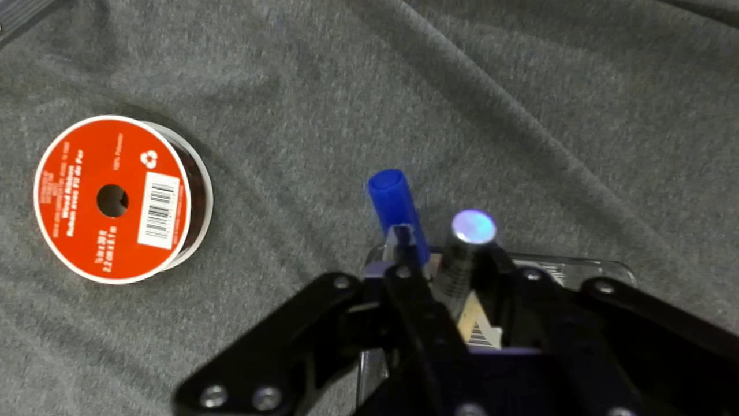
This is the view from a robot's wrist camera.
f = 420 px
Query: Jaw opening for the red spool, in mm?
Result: 106
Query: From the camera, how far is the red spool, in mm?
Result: 259
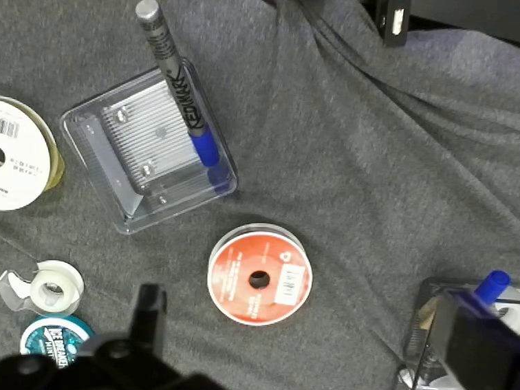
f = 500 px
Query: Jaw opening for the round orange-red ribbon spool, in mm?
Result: 103
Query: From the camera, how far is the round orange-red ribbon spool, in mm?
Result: 498
